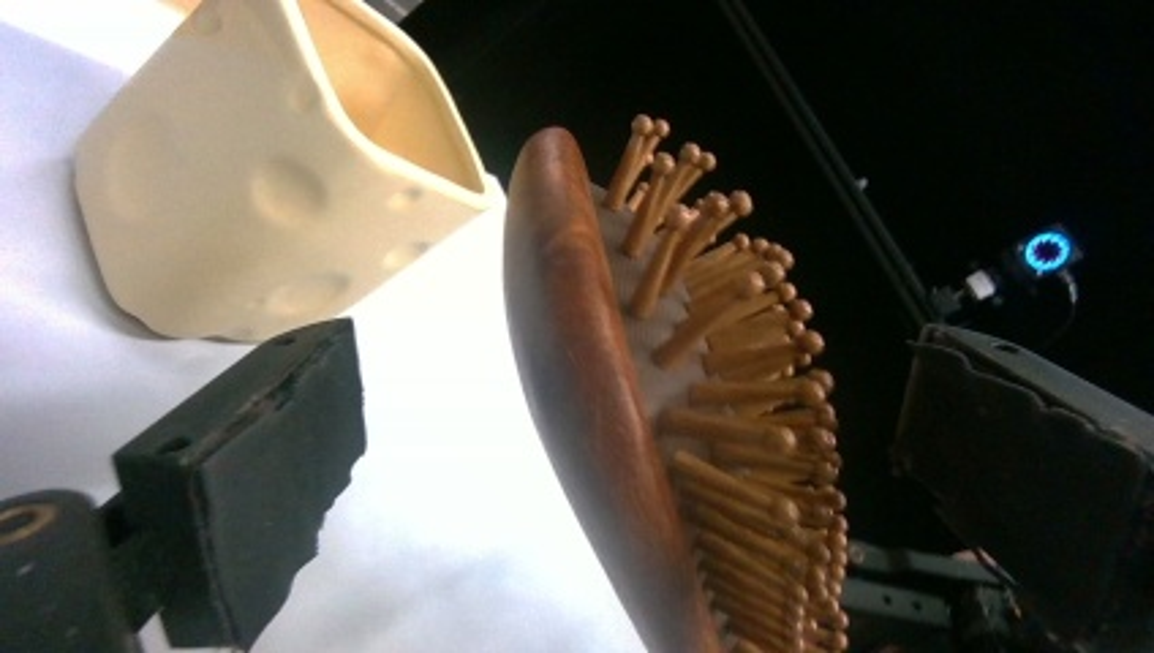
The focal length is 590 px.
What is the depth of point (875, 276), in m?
1.068
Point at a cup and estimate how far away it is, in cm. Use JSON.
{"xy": [257, 175], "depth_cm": 16.3}
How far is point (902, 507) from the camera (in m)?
1.055
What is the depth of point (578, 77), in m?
1.321
